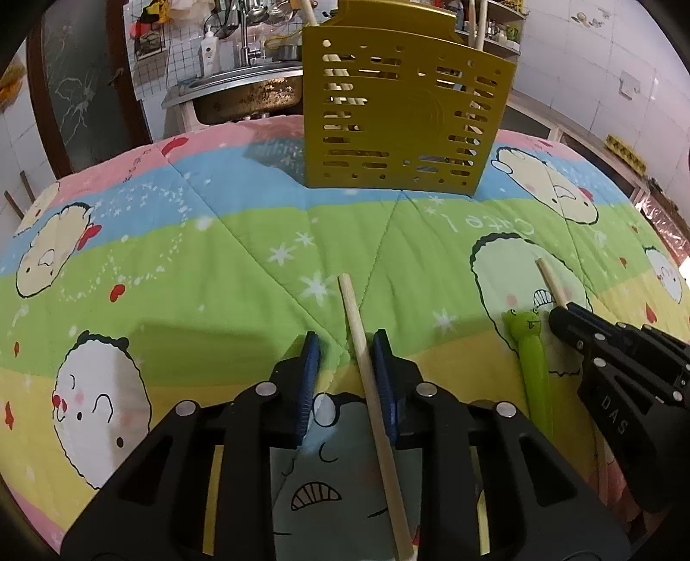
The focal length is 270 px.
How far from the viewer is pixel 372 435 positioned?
0.316 ft

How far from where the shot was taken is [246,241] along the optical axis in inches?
6.27

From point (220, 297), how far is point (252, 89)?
0.945m

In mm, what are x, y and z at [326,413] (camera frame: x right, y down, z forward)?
(-8, 58, 102)

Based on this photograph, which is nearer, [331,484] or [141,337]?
[331,484]

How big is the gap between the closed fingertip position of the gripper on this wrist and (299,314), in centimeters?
2.7

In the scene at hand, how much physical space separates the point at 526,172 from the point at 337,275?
0.267m

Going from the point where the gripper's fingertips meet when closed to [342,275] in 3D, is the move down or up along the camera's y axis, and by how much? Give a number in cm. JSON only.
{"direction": "up", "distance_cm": 3.4}

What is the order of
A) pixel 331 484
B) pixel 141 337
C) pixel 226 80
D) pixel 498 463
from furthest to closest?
1. pixel 226 80
2. pixel 141 337
3. pixel 331 484
4. pixel 498 463

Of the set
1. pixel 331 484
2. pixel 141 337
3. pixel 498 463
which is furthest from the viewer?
pixel 141 337

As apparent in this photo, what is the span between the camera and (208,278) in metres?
0.141

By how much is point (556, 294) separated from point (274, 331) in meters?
0.181

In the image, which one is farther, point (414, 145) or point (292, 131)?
point (292, 131)

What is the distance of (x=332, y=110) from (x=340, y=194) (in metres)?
0.066

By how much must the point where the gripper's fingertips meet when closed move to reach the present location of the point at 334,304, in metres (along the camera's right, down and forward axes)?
(-0.005, -0.020, 0.005)

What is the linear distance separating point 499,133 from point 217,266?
1.328 feet

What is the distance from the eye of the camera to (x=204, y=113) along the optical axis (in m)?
0.753

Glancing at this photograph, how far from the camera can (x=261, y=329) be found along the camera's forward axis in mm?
125

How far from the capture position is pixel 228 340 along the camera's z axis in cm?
12.0

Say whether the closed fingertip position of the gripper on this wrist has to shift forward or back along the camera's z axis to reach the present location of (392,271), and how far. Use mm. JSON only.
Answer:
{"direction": "forward", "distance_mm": 19}

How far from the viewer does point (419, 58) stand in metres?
0.124

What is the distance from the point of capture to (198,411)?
0.064m

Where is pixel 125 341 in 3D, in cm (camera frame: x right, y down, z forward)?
(-12.7, 3.9, 11.2)

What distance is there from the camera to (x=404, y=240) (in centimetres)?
16.7

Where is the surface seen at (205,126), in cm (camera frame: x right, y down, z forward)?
(-53.2, -56.3, 79.6)

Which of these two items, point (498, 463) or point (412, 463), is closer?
point (498, 463)

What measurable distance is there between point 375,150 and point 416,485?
0.677 feet
